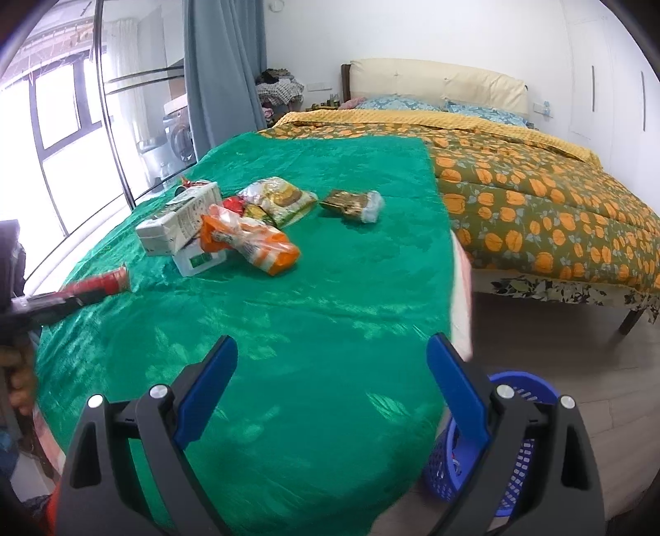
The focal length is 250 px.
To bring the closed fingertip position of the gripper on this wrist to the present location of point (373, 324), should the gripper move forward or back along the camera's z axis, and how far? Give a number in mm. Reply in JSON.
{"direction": "forward", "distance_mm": 53}

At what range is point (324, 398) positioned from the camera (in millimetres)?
143

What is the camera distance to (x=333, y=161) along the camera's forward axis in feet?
1.714

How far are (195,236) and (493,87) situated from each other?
2444 millimetres

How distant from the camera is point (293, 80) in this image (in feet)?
6.425

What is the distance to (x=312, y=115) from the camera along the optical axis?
106.6 cm

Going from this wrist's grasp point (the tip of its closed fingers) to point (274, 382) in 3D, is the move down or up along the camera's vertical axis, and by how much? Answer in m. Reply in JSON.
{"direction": "down", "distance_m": 0.036}

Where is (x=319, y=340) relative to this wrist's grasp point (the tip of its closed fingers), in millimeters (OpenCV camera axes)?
(-9, 13, 49)

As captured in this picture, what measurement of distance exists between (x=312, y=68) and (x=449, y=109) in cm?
139.2

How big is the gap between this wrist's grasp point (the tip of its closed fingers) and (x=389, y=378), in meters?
0.051

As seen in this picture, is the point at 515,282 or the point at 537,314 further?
the point at 537,314

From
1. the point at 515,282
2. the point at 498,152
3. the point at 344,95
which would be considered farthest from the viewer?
the point at 344,95

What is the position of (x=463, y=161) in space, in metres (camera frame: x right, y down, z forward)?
(0.304, -0.254, 0.486)

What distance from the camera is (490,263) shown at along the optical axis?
17.22 inches

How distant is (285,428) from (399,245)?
205mm

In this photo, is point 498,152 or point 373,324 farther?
point 498,152

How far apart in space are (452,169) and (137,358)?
612 mm

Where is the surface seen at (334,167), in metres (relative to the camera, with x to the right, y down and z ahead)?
(0.008, -0.218, 0.496)

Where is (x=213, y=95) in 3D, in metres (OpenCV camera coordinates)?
(-0.849, -1.276, 1.356)

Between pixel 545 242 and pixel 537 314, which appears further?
pixel 537 314

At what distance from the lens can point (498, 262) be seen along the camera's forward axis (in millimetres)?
427

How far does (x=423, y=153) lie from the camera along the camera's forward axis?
0.516 metres

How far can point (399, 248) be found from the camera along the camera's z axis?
0.256 meters

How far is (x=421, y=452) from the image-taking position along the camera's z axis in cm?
11.4

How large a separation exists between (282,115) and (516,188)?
2.235 meters

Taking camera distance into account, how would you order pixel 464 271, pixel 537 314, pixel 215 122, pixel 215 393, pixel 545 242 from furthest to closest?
pixel 215 122 > pixel 537 314 > pixel 545 242 > pixel 464 271 > pixel 215 393
